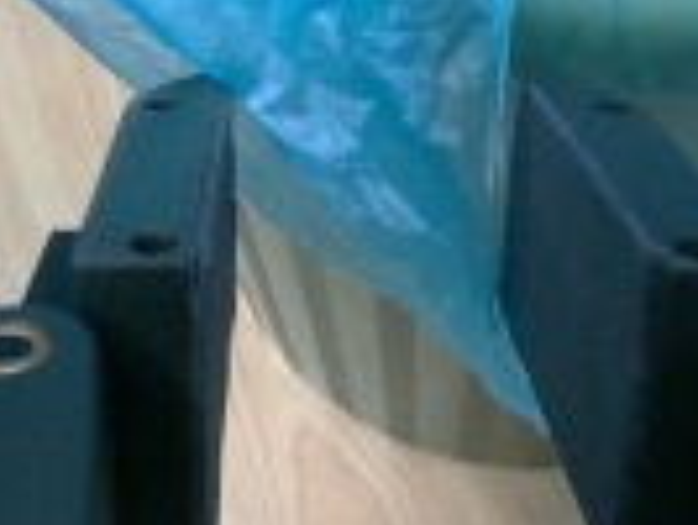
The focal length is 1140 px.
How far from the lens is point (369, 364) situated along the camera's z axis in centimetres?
25.4

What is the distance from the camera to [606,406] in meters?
0.09

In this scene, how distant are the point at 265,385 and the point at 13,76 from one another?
5.34 inches

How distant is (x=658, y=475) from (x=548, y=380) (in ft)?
0.06

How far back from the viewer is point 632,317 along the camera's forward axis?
7.9 cm

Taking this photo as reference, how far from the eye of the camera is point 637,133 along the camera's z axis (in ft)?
0.31

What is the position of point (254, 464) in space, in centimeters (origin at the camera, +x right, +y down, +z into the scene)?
(-2.4, 5.0, 29.3)

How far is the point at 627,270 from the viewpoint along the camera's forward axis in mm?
80

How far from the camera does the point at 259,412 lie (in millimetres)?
300

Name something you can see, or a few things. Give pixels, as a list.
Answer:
- blue film [385, 149]

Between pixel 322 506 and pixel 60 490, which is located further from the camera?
pixel 322 506

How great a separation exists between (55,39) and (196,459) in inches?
12.14

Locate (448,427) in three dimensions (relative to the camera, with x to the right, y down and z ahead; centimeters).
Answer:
(2.3, 3.8, 27.5)

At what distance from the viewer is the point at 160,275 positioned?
0.242 feet

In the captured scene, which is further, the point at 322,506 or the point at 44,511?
the point at 322,506

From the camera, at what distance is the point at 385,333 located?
23.4 cm

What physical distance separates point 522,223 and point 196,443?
0.04 metres
